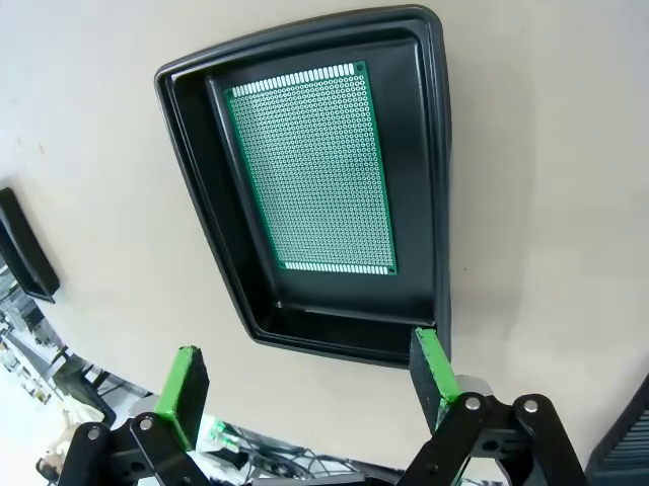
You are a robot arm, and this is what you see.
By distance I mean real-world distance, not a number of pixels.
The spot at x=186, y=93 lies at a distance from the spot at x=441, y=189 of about 134 millimetres.
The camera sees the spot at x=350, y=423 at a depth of 336 millimetres.
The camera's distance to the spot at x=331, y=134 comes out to 176 millimetres.
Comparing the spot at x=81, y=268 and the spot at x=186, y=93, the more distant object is the spot at x=81, y=268.
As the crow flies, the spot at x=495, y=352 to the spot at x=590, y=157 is 139 millimetres.
